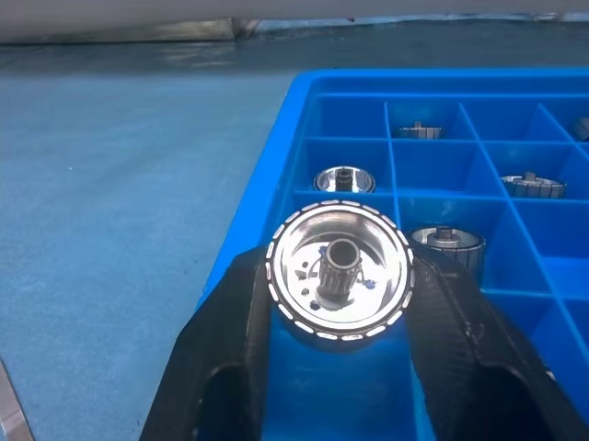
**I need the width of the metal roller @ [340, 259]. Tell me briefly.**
The width across the metal roller @ [340, 259] works out to 3.7 cm.

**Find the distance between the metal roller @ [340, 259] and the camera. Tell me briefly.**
The metal roller @ [340, 259] has a depth from the camera of 8.7 cm.

